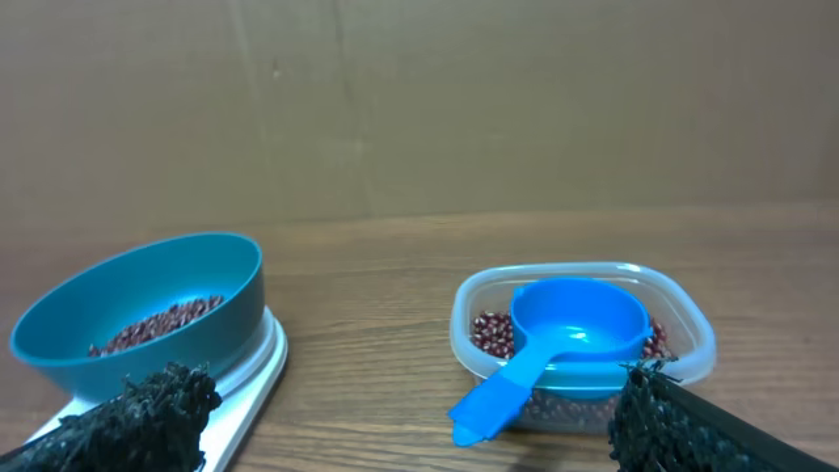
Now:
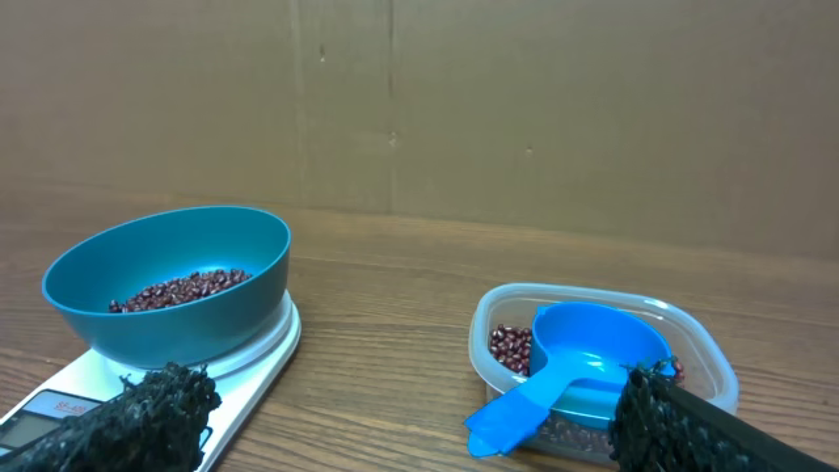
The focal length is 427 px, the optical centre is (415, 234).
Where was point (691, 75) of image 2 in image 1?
[639, 39]
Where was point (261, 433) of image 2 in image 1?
[257, 455]
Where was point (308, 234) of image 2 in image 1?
[287, 249]
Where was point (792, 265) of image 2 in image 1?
[763, 211]
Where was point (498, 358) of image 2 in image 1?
[483, 345]
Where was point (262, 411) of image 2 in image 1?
[257, 433]
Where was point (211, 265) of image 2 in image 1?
[188, 295]
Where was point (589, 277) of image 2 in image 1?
[568, 252]
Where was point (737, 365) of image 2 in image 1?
[716, 316]
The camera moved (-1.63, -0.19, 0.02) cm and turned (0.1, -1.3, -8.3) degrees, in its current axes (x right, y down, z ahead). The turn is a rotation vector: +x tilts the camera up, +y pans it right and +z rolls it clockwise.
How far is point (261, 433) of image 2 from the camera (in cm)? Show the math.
In image 1: (257, 455)
Lens distortion: small
Without the rotation = (257, 455) rotated by (-0.1, 1.3, 8.3) degrees = (238, 430)
Parallax in x = 238 - 261 = -23 px
Pixels from centre = 238 - 415 = -177 px
Depth = (focal length · move right - pixels from centre · move ahead) / parallax = (427 · (-1.63) - (-177) · 0.02) / (-23) = (-696.01 - (-3.54)) / (-23) = -692.47 / (-23) = 30.1 cm
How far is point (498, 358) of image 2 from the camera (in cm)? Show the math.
In image 1: (483, 345)
Lens distortion: small
Without the rotation = (483, 345) rotated by (-0.1, 1.3, 8.3) degrees = (476, 356)
Parallax in x = 476 - 498 = -22 px
Pixels from centre = 476 - 415 = 61 px
Depth = (focal length · move right - pixels from centre · move ahead) / parallax = (427 · (-1.63) - 61 · 0.02) / (-22) = (-696.01 - 1.22) / (-22) = -697.23 / (-22) = 31.7 cm
